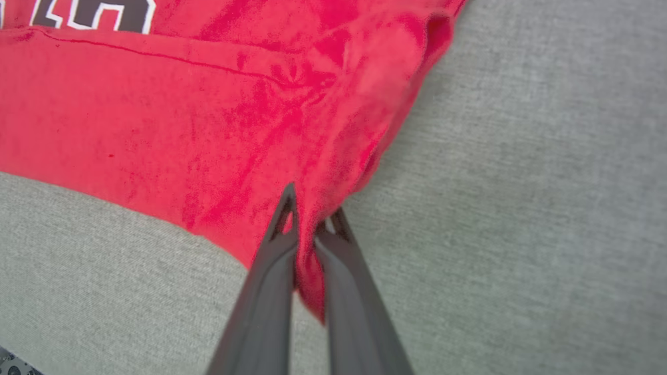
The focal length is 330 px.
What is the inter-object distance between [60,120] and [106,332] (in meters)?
0.105

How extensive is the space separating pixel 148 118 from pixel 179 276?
7.2cm

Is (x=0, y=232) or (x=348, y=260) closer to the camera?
(x=348, y=260)

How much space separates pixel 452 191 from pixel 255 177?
7.5 centimetres

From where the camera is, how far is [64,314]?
0.514 ft

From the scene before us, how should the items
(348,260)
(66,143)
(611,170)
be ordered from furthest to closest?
(66,143), (611,170), (348,260)

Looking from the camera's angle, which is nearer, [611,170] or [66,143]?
[611,170]

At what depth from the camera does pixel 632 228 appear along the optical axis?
117mm

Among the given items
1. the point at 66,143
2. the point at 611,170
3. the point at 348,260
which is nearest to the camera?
the point at 348,260

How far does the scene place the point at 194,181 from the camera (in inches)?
5.31

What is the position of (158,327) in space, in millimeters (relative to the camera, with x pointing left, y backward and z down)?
(81, -146, 65)

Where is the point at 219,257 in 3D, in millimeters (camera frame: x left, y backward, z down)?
(49, -138, 30)

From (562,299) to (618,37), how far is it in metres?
0.095

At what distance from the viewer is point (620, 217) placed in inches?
4.63

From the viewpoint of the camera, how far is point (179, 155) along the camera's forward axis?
13.5 centimetres

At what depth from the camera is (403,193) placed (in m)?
0.127

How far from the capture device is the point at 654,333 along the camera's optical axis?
117mm

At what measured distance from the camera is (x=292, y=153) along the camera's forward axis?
0.123 m

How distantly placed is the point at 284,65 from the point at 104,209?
11.1 centimetres

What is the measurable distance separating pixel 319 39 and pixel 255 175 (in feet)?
0.194

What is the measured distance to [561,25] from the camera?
0.121 meters

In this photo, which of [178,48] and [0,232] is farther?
[0,232]

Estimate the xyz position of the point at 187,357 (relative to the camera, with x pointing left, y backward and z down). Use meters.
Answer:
(0.066, -0.144, 0.077)
